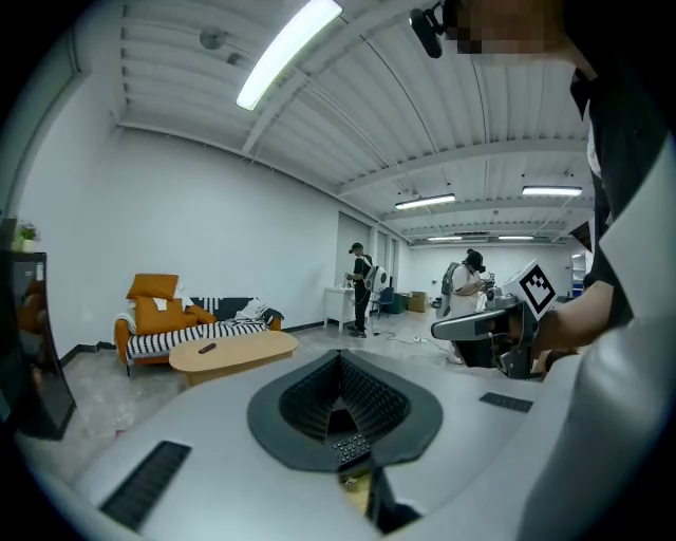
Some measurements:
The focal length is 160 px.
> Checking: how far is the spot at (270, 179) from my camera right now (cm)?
roughly 225.0 cm
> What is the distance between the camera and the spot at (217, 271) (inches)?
roughly 70.9 in
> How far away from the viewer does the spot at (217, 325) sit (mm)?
roughly 1493 mm
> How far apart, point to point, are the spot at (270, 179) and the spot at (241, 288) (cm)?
roughly 177.1 cm
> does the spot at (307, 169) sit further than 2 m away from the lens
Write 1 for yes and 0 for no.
1
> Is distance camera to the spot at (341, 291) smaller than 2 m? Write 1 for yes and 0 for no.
0
